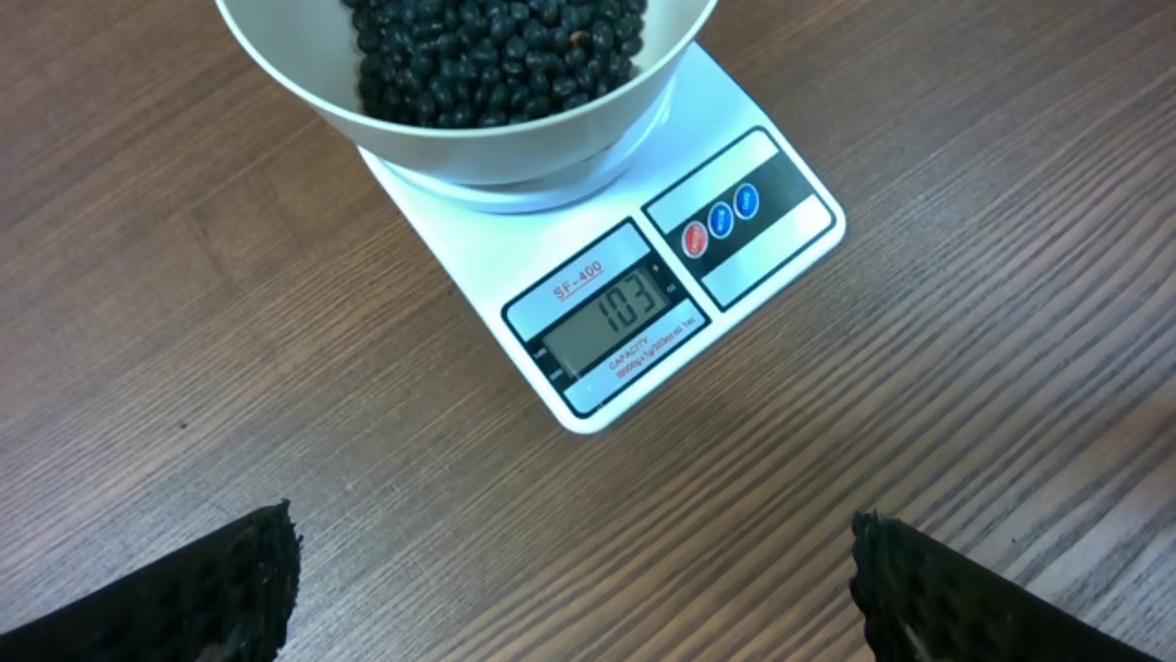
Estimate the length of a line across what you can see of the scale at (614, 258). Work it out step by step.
Actual span ≈ 15.0 cm
Edges: (469, 300), (744, 94)
Apparent span = √((744 - 469)² + (300 - 94)²) = 344 px
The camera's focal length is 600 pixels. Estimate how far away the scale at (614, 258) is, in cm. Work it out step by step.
Depth = focal length · actual span / apparent span = 600 · 15.0 / 344 = 26.2 cm
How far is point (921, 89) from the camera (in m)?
0.29
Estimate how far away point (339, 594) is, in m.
0.23
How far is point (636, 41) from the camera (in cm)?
24.3
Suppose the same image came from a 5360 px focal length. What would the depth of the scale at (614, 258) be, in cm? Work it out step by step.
Depth = focal length · actual span / apparent span = 5360 · 15.0 / 344 = 233.7 cm
